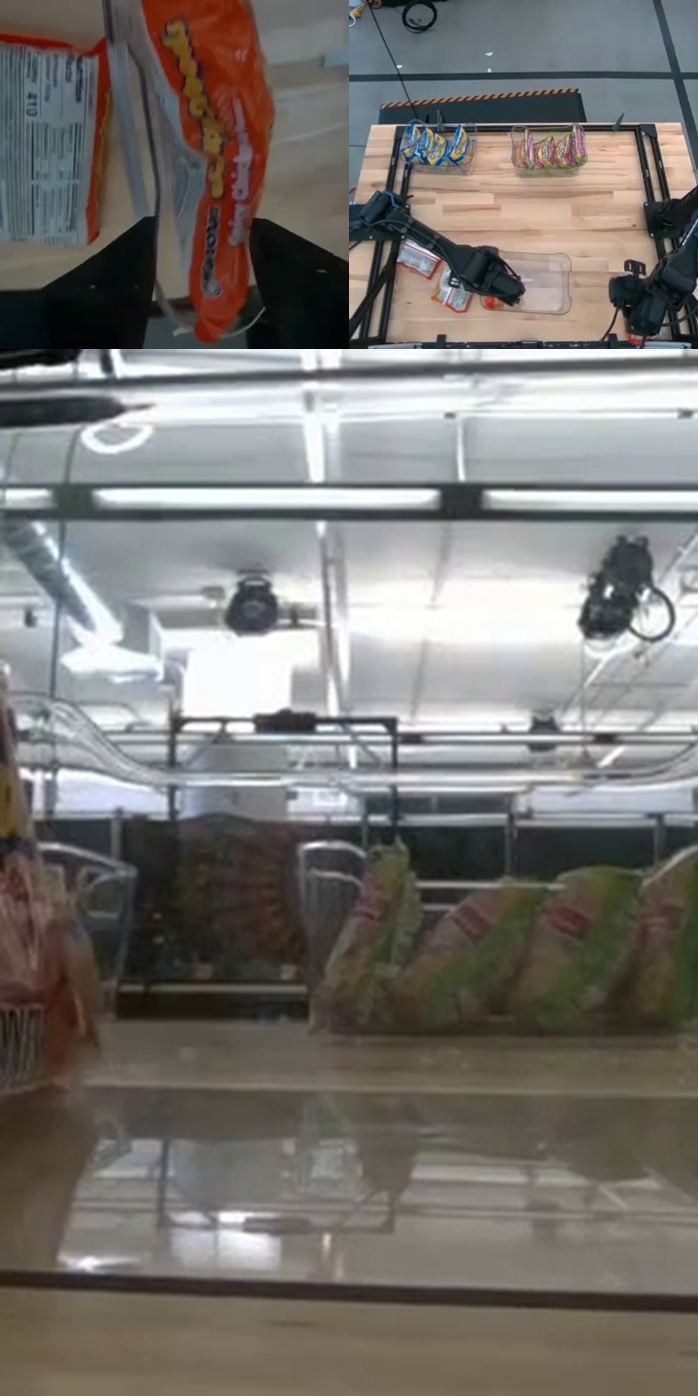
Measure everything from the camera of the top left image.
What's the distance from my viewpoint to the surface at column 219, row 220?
roughly 97 millimetres
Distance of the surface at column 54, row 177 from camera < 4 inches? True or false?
false
